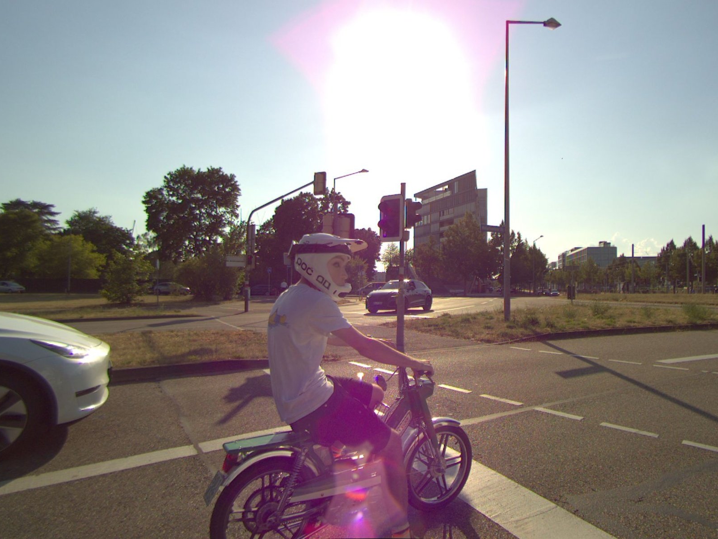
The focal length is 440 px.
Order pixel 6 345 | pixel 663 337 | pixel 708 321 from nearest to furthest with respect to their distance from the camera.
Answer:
pixel 6 345 < pixel 663 337 < pixel 708 321

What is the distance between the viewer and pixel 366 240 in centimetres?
228

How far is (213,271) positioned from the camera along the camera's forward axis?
3242cm

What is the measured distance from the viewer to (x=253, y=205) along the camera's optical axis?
23943 millimetres

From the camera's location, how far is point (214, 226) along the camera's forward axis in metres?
73.9

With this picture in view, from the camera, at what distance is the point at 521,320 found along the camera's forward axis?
12.0 metres

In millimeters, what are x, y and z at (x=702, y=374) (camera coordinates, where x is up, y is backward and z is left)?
(-1545, -6553, -5291)

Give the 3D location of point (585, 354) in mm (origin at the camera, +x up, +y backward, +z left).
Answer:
(-1523, -8053, -4232)

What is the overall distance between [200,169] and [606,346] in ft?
239

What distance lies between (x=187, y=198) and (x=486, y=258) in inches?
1859

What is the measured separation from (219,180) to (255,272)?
16.7 metres

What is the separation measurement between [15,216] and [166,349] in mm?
79397

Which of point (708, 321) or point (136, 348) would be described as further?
point (708, 321)

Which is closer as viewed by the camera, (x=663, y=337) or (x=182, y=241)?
(x=663, y=337)

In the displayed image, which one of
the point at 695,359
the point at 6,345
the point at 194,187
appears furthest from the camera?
the point at 194,187

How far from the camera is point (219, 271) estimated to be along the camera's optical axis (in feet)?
107

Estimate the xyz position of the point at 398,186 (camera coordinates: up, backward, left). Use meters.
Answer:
(1.78, -9.86, -0.89)

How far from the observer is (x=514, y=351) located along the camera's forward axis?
27.7ft

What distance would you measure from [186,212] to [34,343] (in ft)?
230

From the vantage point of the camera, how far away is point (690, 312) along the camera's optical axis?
14.6 m

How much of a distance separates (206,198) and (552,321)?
63999 millimetres

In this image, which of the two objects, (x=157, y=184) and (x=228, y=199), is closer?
(x=157, y=184)

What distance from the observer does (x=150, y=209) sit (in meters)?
70.0
